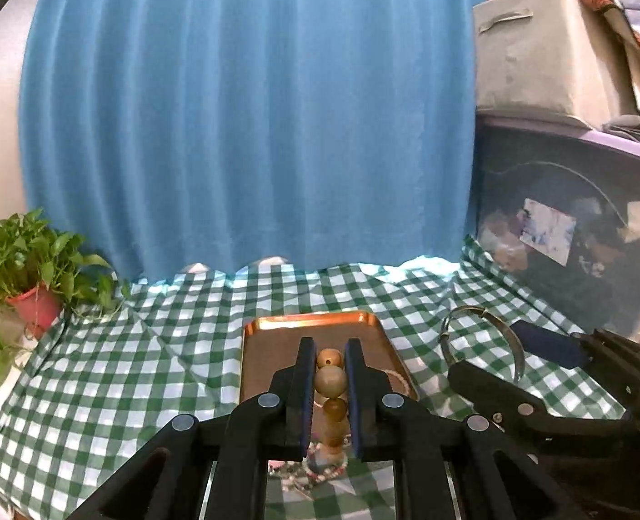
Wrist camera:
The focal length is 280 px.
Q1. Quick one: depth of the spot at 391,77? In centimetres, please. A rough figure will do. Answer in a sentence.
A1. Measured from the camera, the spot at 391,77 is 50 centimetres away.

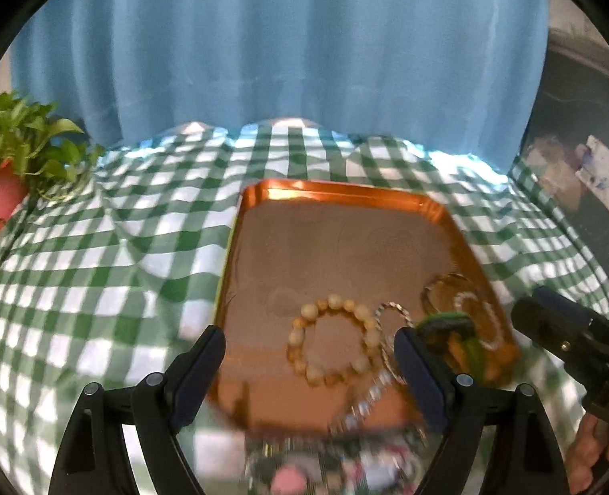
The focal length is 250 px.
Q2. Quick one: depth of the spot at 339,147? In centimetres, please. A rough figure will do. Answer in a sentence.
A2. Measured from the camera, the spot at 339,147 is 40 centimetres away.

